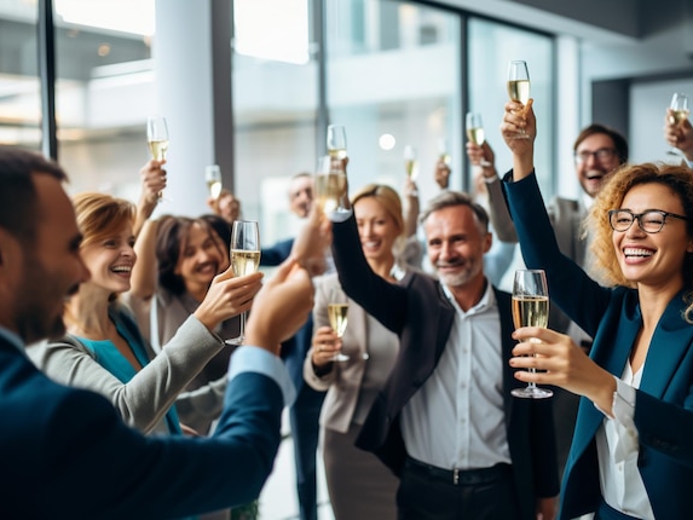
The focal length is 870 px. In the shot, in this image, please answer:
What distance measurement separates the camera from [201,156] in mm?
4514

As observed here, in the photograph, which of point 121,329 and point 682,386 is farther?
point 121,329

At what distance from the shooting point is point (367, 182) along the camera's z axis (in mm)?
6155

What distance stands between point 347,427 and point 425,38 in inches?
166

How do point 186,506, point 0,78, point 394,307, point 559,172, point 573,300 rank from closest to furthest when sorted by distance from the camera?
point 186,506
point 573,300
point 394,307
point 0,78
point 559,172

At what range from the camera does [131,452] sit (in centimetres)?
104

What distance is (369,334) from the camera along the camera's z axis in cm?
324

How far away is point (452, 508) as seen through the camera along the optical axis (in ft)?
7.97

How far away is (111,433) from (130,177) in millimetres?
3889

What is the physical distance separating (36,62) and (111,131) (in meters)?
0.55

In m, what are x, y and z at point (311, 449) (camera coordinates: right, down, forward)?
(-0.15, 0.82, 3.73)

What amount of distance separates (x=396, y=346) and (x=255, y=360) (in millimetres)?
1995

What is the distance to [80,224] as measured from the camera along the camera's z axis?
6.64 ft

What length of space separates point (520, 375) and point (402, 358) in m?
0.97

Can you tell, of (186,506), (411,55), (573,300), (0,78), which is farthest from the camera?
(411,55)

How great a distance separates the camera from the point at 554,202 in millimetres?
3906

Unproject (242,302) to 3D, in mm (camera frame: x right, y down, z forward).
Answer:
(-190, 78, 1582)

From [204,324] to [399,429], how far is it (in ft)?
3.54

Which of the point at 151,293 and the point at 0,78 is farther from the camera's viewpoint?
the point at 0,78

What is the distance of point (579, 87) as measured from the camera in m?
7.91

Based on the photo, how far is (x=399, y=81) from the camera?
648 cm

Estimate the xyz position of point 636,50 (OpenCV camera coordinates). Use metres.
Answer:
(2.52, -1.82, 7.47)
